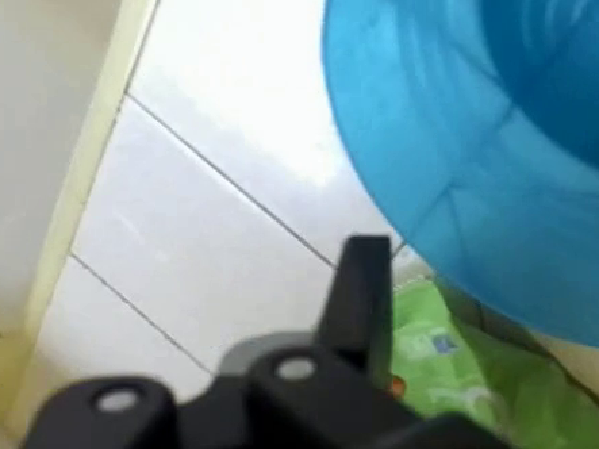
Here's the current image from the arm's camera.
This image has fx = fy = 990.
Operator: Which one is closer up, point (384, 115) or point (139, 33)?
Robot: Point (384, 115) sits closer.
Operator: Estimate, in the real 3D scene, the distance from point (139, 33) to point (377, 329).
Robot: They're about 22.6 centimeters apart.
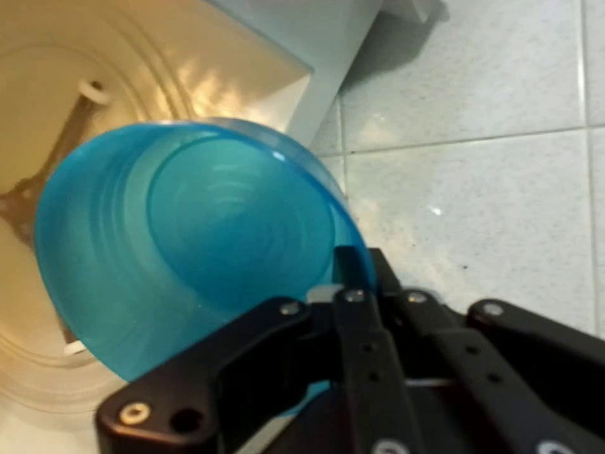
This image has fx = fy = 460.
Operator: Which one is closer up, point (480, 140) or point (344, 434)?
Robot: Point (344, 434) sits closer.
Operator: Estimate, in the real 3D scene, the distance from point (77, 251) to point (254, 211).
Robot: They're about 7.4 centimeters apart.
